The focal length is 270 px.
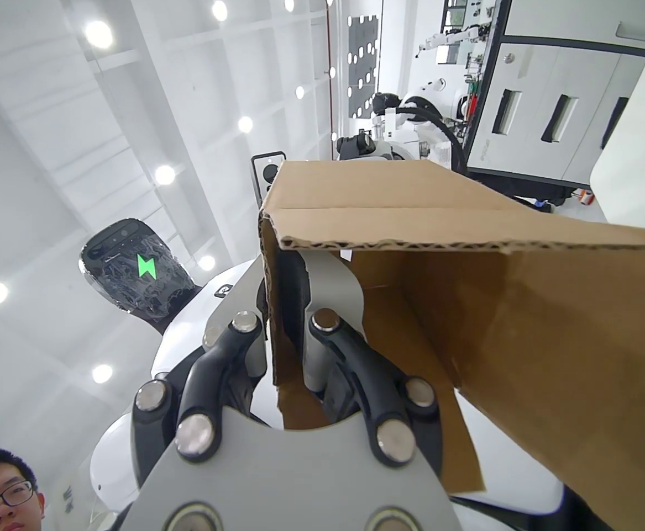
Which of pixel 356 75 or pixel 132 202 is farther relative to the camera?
pixel 356 75

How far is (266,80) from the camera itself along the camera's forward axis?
4.373 meters

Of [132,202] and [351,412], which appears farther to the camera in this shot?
[132,202]

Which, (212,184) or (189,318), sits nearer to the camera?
(189,318)

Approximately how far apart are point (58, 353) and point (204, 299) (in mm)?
3965

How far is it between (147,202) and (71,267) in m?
1.197

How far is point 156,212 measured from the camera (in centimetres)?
353.5

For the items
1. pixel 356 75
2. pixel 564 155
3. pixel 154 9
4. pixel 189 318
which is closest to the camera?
pixel 189 318

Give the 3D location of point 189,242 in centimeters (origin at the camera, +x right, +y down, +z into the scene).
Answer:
(-214.7, -35.1, 406.2)

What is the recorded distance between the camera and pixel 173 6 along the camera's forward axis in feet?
9.425

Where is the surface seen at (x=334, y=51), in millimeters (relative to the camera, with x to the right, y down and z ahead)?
(244, -4759, 5652)

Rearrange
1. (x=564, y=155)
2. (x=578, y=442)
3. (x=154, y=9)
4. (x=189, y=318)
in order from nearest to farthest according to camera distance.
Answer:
(x=578, y=442), (x=189, y=318), (x=564, y=155), (x=154, y=9)

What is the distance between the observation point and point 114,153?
2.948 metres

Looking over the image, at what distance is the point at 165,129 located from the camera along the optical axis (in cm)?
333.5

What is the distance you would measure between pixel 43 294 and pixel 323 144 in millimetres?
5751

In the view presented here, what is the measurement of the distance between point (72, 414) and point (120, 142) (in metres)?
3.543

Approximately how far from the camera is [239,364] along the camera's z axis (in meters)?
0.077

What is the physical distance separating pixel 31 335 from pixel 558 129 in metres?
4.504

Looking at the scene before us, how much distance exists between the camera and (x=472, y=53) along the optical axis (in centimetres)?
440.3

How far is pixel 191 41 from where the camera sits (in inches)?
124.80

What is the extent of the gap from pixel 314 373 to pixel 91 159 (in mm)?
4004

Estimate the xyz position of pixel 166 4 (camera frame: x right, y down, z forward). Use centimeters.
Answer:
(-188.6, -318.2, 280.1)

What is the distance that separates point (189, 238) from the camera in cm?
405.0
